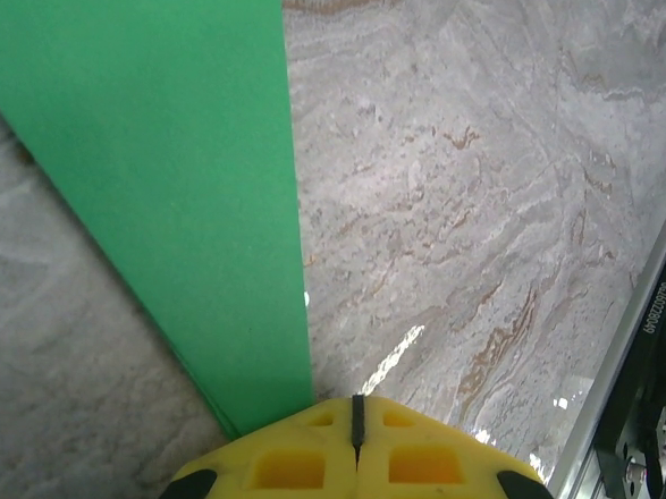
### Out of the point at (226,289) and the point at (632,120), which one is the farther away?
point at (632,120)

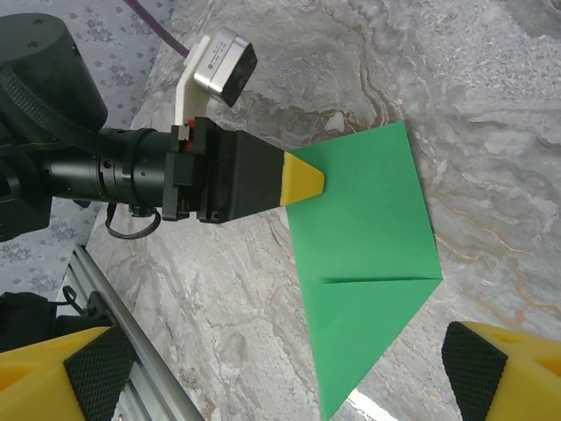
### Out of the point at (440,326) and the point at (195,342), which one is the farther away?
point at (195,342)

